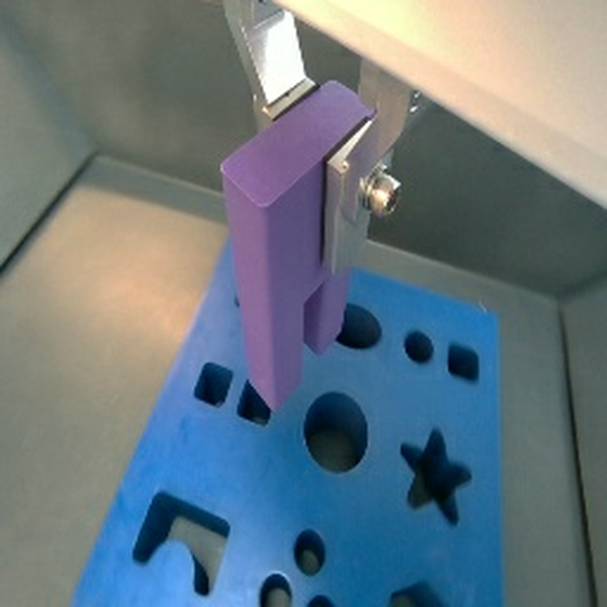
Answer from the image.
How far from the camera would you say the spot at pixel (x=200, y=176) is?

423 millimeters

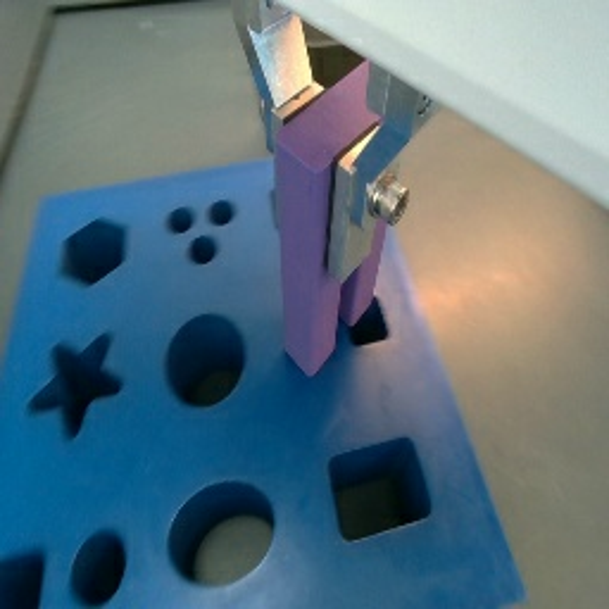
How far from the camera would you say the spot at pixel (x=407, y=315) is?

211 millimeters

